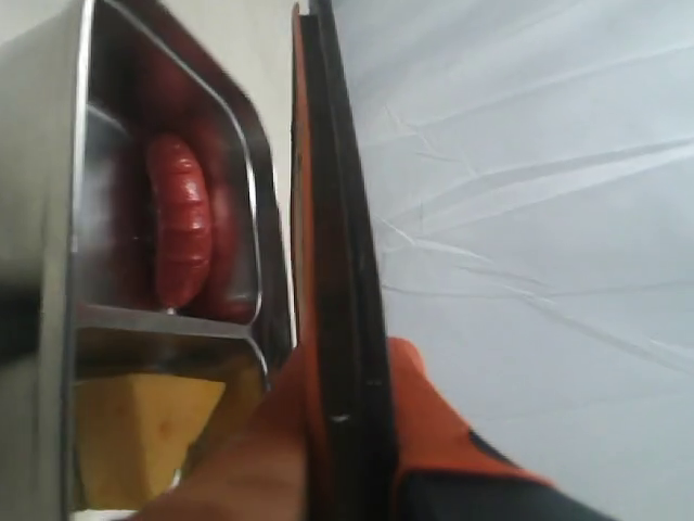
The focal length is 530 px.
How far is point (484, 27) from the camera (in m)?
0.708
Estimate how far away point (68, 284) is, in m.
0.145
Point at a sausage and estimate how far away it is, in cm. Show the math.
Location: (184, 221)
Endpoints: (175, 136), (186, 303)
Apparent span = sqrt((186 - 175)^2 + (303 - 136)^2) = 167 px
Real span ≈ 8.9 cm
Depth = focal length * real span / apparent span = 530 * 8.9 / 167 = 28.2 cm
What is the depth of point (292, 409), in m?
0.087
